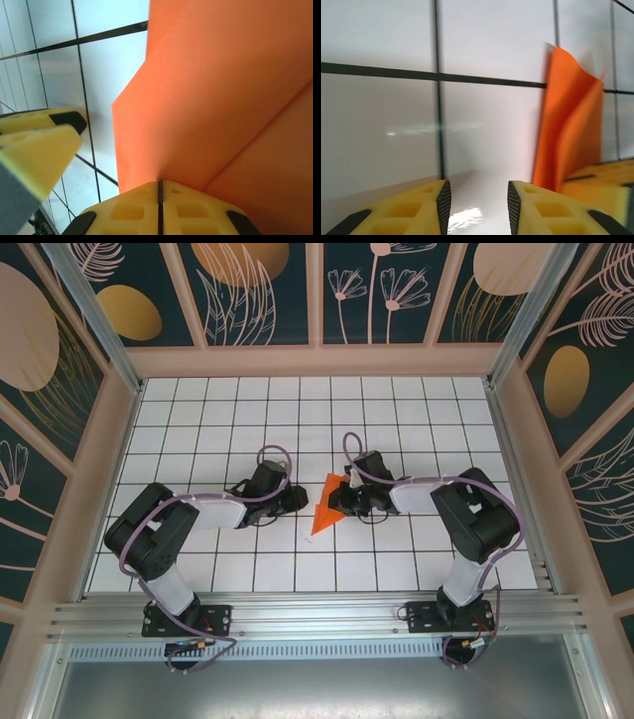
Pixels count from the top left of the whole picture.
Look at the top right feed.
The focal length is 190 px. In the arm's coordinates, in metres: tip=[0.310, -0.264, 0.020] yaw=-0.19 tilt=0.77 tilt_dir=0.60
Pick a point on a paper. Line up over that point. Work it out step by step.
Paper: pixel (568, 142)
Spot straight below the gripper: (466, 183)
Offset right in the image ~ 0.090 m
Offset up in the image ~ 0.019 m
Image right, in the arm's axes = (cos(yaw), sin(yaw)) = (cos(-0.19), sin(-0.19)) = (0.982, -0.189)
Image up, in the arm's axes = (-sin(yaw), cos(yaw)) = (0.189, 0.982)
Move = offset right * image right + offset up * image up = 0.090 * (0.982, -0.189) + 0.019 * (0.189, 0.982) = (0.092, 0.002) m
Target = tip + move = (0.310, -0.264) + (0.092, 0.002) = (0.402, -0.262) m
Length of the move = sqrt(0.092**2 + 0.002**2) = 0.092 m
Lined up before the move (within 0.02 m)? 0.092 >= 0.02, so no
